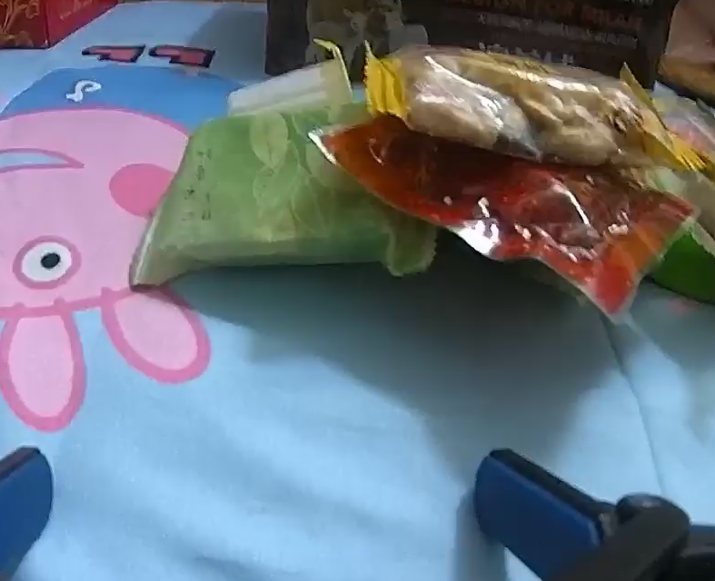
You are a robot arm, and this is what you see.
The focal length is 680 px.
Q: distance between point (566, 497) and point (30, 197)?
Options: 5 centimeters | 10 centimeters | 20 centimeters | 40 centimeters
Answer: 20 centimeters
For this image, determine the depth of point (566, 497).
Options: 11 centimeters | 44 centimeters | 88 centimeters | 22 centimeters
Answer: 11 centimeters
Depth to point (613, 459), please.
Options: 8 centimeters | 16 centimeters
Answer: 16 centimeters
how far between point (498, 109) and point (228, 213)
Options: 8 centimeters | 35 centimeters | 17 centimeters
Answer: 8 centimeters
